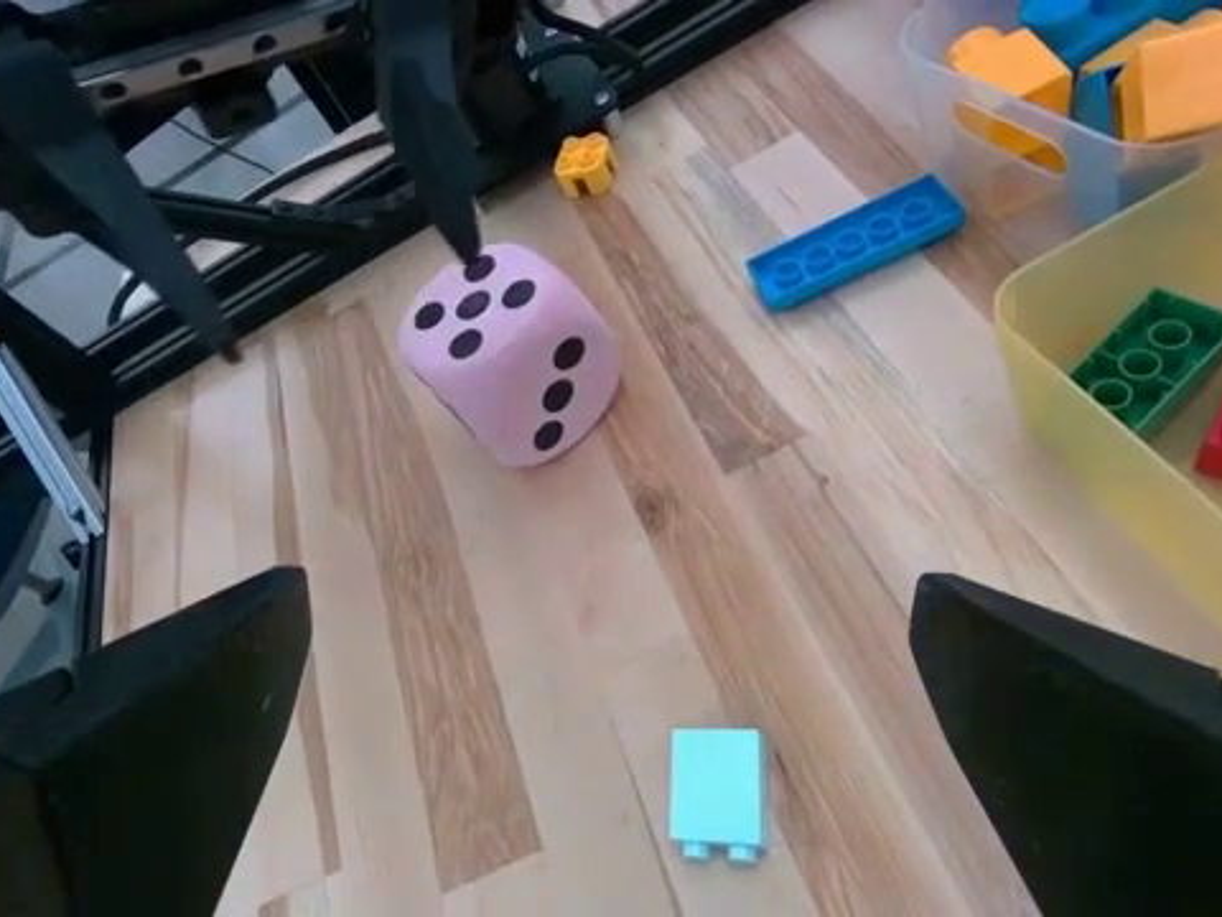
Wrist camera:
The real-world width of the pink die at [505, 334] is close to 10.4 centimeters.
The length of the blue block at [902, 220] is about 9.7 centimeters.
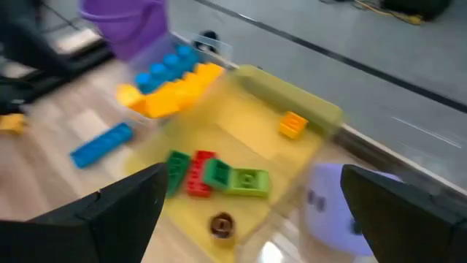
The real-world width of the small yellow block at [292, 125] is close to 3.7 centimeters.
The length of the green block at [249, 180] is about 5.3 centimeters.
